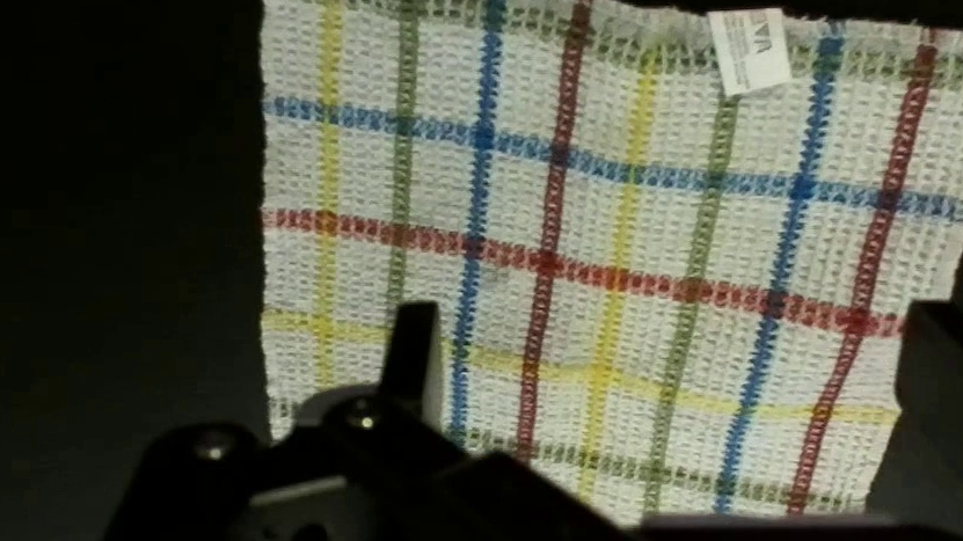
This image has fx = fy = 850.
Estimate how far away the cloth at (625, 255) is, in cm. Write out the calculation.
Actual size ≈ 25.2 cm
Edge pixels: (262, 209), (946, 296)
Size in pixels = √((946 - 262)² + (296 - 209)²) = 690 px
Distance from the camera = focal length × actual size / size in pixels = 850 × 25.2 / 690 = 31.0 cm
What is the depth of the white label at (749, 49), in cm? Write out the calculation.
Actual size ≈ 2.6 cm
Edge pixels: (745, 11), (755, 89)
Size in pixels = √((755 - 745)² + (89 - 11)²) = 79 px
Distance from the camera = focal length × actual size / size in pixels = 850 × 2.6 / 79 = 28.0 cm
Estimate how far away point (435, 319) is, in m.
0.150
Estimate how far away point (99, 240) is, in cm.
34.8
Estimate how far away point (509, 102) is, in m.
0.302
